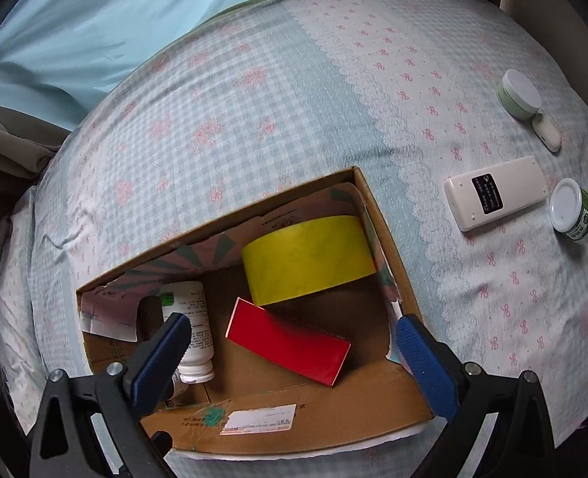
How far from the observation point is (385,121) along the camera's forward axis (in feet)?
0.782

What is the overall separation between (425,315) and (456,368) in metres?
0.150

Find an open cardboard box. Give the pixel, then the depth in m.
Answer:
[387,401], 0.121 m

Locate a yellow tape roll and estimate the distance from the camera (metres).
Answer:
[307,260], 0.144 metres

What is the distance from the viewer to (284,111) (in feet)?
0.885

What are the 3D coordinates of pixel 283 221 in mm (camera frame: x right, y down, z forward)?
(-7, -12, 168)

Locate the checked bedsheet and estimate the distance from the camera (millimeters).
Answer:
(252, 115), 280 millimeters

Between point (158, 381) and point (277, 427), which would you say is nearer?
point (158, 381)

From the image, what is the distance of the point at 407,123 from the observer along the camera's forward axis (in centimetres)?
23.2

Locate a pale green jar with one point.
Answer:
(520,94)

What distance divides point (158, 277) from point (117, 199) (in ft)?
0.716

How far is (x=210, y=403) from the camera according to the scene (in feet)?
0.725

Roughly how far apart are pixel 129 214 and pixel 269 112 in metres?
0.255

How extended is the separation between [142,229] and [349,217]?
28.7 cm

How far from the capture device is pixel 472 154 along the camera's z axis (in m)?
0.209

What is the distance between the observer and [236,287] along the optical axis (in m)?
0.241

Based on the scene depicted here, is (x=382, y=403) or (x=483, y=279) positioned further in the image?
(x=483, y=279)

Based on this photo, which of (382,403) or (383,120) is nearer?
(382,403)

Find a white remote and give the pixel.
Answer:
[496, 203]

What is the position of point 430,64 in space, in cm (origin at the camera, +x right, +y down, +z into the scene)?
(19.5, -24.8, 23.6)

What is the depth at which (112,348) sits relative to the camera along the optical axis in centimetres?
20.4

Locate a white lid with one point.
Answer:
[573,210]

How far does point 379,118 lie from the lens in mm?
241
